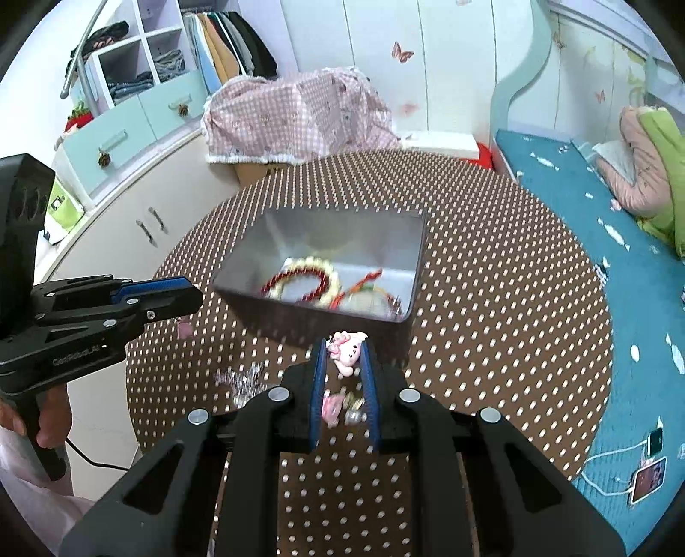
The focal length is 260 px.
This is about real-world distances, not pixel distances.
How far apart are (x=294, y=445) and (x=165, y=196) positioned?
104.9cm

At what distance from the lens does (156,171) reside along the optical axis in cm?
74.1

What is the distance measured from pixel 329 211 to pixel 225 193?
3.550 ft

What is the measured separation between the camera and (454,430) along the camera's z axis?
0.063m

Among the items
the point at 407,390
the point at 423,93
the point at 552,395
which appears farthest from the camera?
the point at 423,93

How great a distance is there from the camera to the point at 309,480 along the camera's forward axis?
0.136 m

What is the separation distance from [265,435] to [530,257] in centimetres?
27.6

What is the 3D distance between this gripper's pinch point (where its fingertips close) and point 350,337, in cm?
0.8

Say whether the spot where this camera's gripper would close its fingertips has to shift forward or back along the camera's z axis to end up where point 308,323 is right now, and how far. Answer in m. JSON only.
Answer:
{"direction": "forward", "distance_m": 0.035}

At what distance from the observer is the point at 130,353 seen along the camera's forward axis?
0.762 ft

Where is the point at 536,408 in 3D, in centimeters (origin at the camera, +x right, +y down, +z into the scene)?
(13.8, 9.2, 13.3)

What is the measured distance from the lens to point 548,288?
0.194 m

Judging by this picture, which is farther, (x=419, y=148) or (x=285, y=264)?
(x=419, y=148)

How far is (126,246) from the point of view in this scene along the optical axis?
2.224ft

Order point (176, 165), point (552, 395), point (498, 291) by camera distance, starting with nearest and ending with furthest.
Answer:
point (552, 395), point (498, 291), point (176, 165)

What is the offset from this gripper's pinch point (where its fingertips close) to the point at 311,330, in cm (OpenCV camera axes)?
(-2.1, -0.3, 4.2)

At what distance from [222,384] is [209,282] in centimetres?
13.4

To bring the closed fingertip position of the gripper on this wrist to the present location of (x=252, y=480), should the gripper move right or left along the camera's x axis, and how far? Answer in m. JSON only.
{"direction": "left", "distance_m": 0.021}

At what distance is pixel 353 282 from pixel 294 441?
184 mm

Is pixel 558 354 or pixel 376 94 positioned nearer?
pixel 558 354

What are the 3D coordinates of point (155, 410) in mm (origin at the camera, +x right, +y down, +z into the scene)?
(-177, 124, 182)

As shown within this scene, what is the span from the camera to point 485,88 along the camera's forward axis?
0.999 metres

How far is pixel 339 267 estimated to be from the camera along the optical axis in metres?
0.255

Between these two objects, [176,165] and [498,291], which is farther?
[176,165]

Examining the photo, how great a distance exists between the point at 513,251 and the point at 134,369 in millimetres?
429

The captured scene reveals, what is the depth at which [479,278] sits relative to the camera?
219 mm

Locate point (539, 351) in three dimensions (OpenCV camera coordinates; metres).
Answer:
(0.157, 0.057, 0.161)
